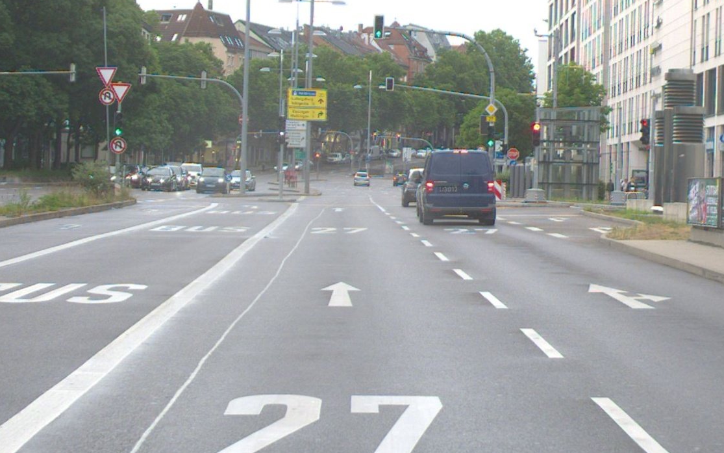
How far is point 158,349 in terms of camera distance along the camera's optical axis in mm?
17827

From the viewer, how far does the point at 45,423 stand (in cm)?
1296

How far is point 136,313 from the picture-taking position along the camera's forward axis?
22.4m

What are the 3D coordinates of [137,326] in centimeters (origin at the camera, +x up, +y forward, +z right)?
(-91, 2047, -205)

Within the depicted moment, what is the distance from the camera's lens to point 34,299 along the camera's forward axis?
24.4 metres

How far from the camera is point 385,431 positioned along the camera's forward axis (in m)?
12.7

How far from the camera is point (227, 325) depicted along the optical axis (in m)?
20.7

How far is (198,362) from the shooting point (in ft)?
55.8

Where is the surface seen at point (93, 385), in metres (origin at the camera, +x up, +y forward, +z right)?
(-1.08, 15.20, -1.83)

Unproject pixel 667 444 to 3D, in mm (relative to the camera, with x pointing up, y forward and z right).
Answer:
(-1203, 12331, 1697)

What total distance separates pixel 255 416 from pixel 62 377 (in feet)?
8.07

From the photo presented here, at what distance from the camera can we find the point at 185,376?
15961mm

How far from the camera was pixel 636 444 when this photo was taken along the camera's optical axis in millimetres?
12369
